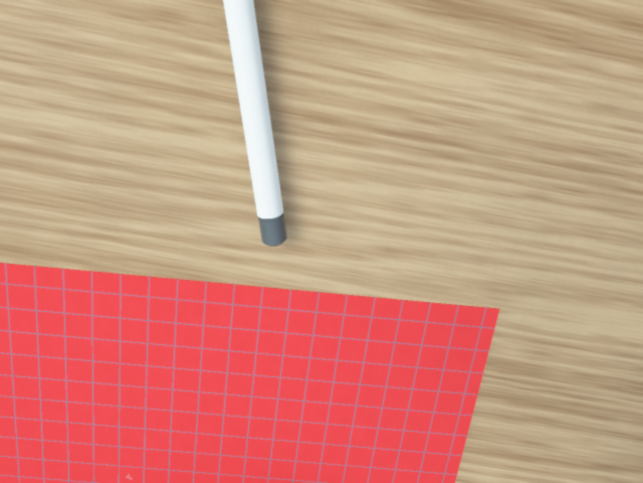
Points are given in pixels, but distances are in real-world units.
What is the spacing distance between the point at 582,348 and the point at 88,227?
0.149 metres

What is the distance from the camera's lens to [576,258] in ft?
0.776

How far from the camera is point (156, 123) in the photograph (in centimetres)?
21.5

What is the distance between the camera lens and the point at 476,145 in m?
0.220

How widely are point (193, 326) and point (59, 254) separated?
0.044m

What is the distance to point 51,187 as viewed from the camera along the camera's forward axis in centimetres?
22.2

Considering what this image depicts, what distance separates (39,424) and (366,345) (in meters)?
0.107

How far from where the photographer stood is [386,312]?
243 mm

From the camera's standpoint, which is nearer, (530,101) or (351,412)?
(530,101)

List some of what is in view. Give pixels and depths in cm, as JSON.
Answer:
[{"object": "pen", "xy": [256, 119], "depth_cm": 20.7}]

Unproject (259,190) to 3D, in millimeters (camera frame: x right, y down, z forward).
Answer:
(-16, -13, 217)

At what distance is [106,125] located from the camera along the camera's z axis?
0.214 metres

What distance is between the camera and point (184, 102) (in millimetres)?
212

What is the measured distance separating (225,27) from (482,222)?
0.288 feet

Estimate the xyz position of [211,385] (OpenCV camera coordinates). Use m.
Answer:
(-0.034, 0.044, 0.253)

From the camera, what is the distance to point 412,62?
209 mm

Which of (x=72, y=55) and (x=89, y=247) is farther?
(x=89, y=247)

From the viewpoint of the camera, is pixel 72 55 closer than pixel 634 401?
Yes
